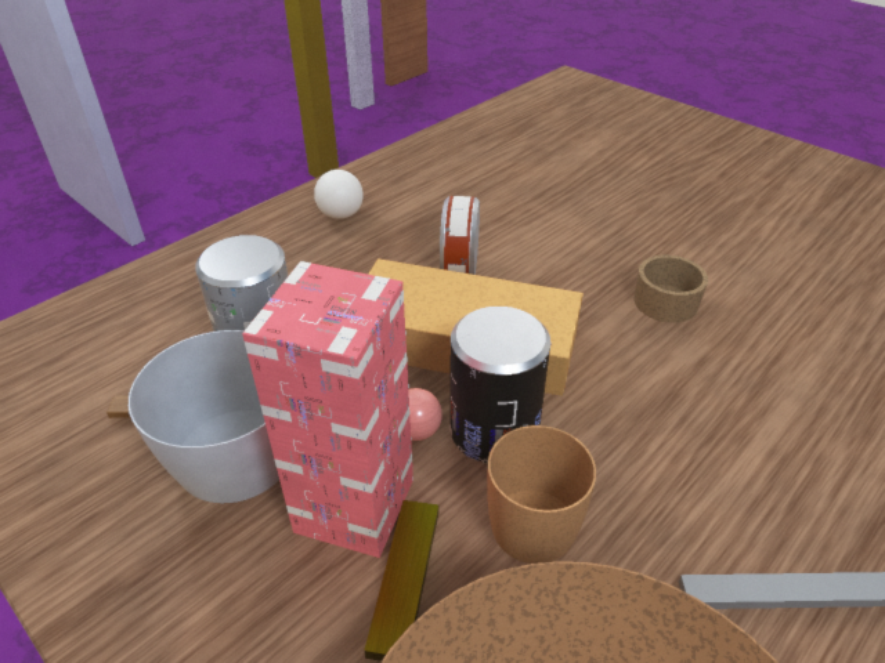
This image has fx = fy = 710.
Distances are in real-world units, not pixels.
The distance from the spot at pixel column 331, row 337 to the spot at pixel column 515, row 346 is 168 millimetres.
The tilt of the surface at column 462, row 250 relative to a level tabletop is 74 degrees.
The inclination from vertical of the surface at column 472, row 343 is 90 degrees.
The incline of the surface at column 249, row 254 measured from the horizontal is 0 degrees.
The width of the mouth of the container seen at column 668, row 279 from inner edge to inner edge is 57 millimetres.
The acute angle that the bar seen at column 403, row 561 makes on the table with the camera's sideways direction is 80 degrees.
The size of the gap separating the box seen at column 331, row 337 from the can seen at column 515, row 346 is 46 millimetres.
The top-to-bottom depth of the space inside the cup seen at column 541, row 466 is 68 millimetres.
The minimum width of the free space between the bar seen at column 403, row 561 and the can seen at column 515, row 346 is 55 millimetres.
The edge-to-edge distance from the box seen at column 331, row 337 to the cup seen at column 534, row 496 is 63 millimetres.
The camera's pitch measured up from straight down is 49 degrees.
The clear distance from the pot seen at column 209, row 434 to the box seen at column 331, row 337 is 18 millimetres.
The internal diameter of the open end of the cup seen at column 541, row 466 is 70 millimetres.
